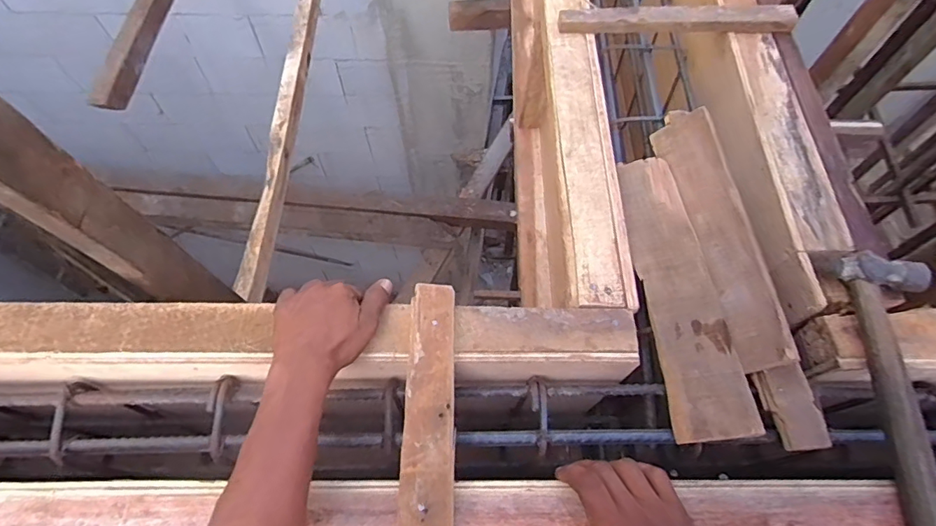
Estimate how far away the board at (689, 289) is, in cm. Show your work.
Edges: (630, 162), (724, 439)
Actual size ~ 33.3 cm
Apparent size = sqrt((724 - 630)**2 + (439 - 162)**2) = 293 px
Focal length ~ 490 px
Depth = focal length * actual size / apparent size = 490 * 33.3 / 293 = 55.7 cm
